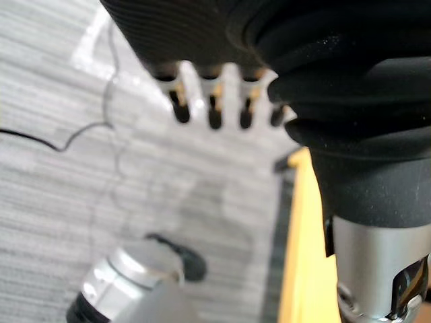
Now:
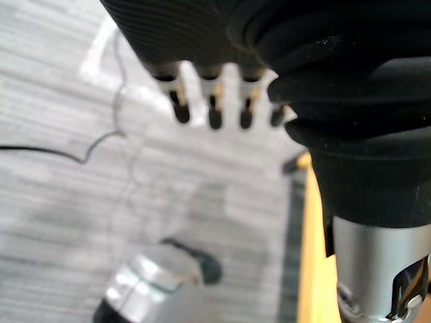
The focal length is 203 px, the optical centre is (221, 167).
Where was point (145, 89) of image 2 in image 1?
[138, 79]
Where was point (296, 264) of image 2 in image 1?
[281, 263]
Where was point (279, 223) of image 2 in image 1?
[268, 222]
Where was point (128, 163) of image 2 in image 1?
[115, 155]
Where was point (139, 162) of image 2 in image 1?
[126, 154]
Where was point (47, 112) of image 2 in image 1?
[35, 99]
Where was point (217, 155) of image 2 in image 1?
[209, 151]
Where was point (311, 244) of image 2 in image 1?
[296, 245]
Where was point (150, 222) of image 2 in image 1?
[135, 216]
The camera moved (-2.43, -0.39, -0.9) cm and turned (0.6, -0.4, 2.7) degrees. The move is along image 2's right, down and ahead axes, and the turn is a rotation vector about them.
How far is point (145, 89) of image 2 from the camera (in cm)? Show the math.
Match in image 1: (138, 79)
Lens distortion: small
Without the rotation = (138, 79) rotated by (-0.6, 0.4, -2.7) degrees = (136, 86)
Shift in x = 136 - 145 = -9 px, too small to triangulate
Depth: about 63.0 cm
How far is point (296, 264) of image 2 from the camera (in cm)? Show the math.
Match in image 1: (281, 263)
Lens distortion: small
Without the rotation = (281, 263) rotated by (-0.6, 0.4, -2.7) degrees = (287, 263)
Shift in x = 287 - 296 = -9 px, too small to triangulate
Depth: about 61.1 cm
